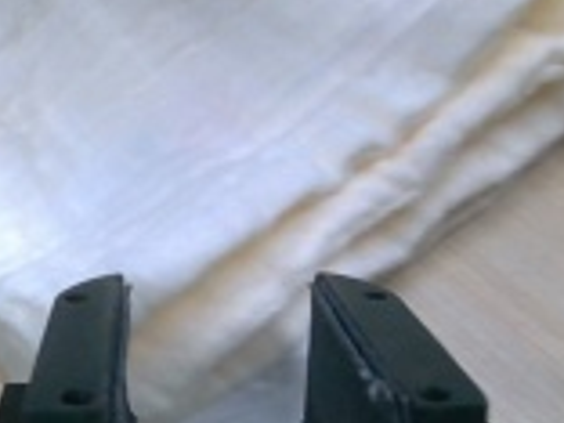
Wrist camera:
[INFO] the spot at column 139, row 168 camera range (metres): 0.143
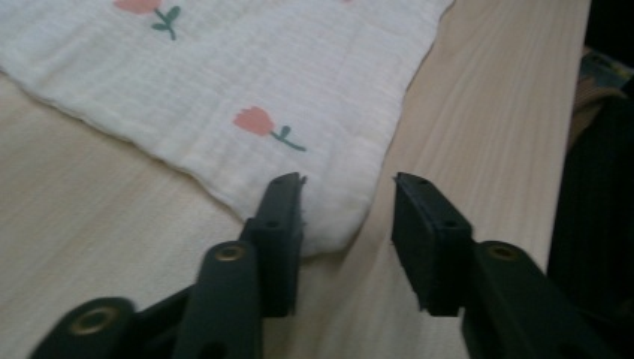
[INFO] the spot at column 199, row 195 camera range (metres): 0.113
